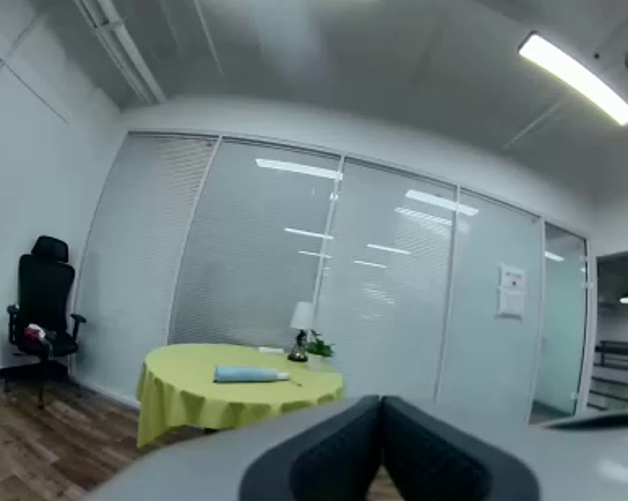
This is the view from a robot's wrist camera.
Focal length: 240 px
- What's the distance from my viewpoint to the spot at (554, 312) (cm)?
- 175 cm from the camera.
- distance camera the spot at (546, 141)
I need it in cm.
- Around 216 cm.
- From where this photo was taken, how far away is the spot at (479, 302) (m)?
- 1.78 m.
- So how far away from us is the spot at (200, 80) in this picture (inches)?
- 92 in from the camera.
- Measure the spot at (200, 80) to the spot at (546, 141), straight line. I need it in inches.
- 163 in or so.
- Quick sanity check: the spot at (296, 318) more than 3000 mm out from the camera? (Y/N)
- N
